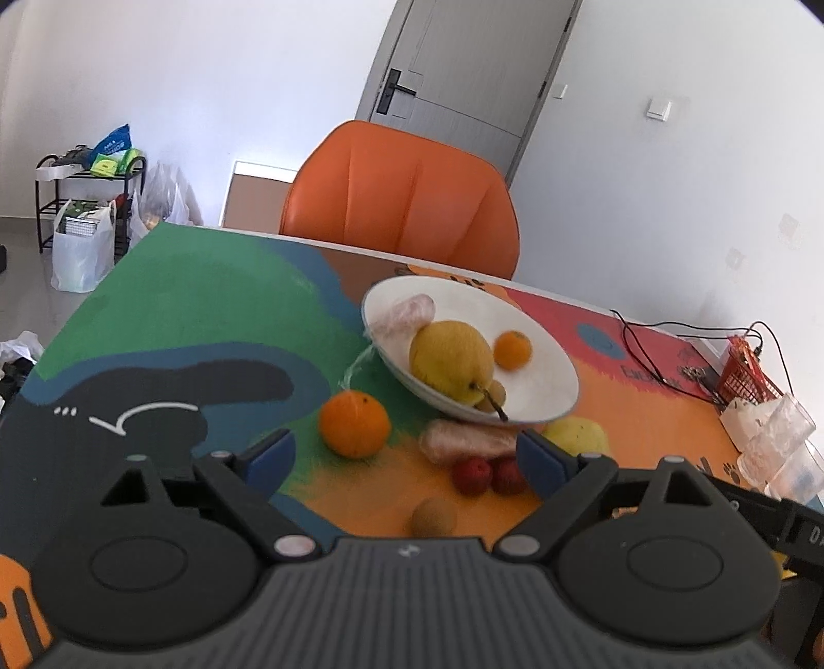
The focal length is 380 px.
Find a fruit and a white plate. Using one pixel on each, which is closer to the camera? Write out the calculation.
Fruit: pixel (450, 356), depth ≈ 25.1 cm
White plate: pixel (542, 391), depth ≈ 32.8 cm
Depths: 25.1 < 32.8
Closer: fruit
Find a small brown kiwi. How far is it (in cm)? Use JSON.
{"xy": [433, 516], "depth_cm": 19.0}
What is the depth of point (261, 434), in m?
0.220
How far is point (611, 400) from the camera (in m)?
0.397
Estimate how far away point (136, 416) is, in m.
0.192
